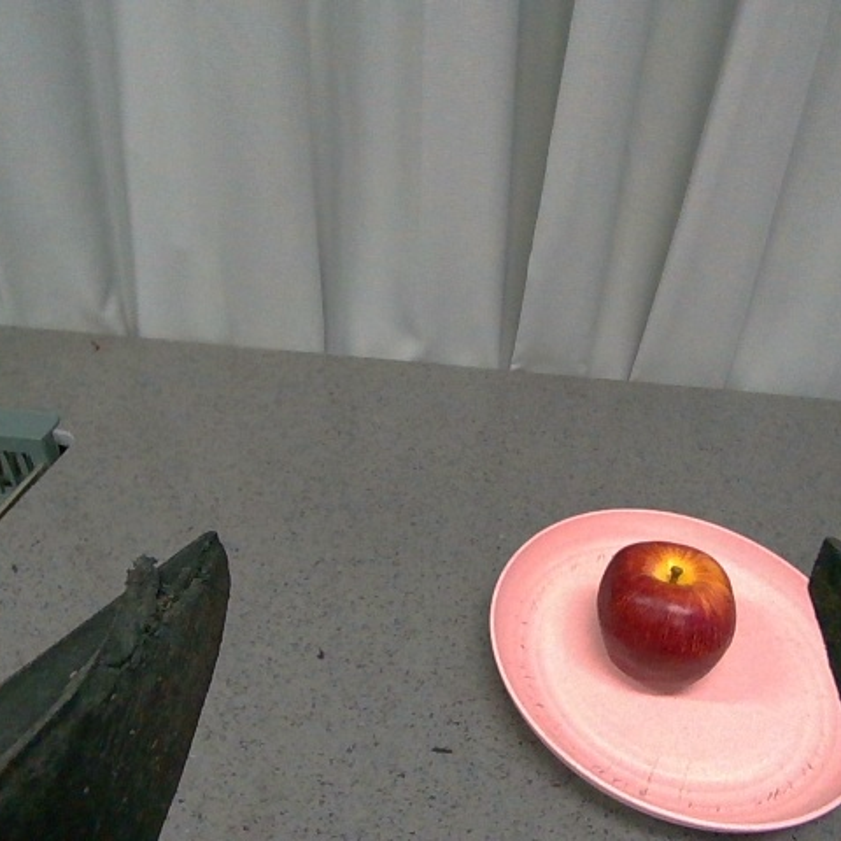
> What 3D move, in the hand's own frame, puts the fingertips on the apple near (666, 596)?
Right by 109 mm, down by 203 mm and forward by 207 mm
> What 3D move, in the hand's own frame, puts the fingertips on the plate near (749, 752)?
Right by 154 mm, down by 275 mm and forward by 162 mm
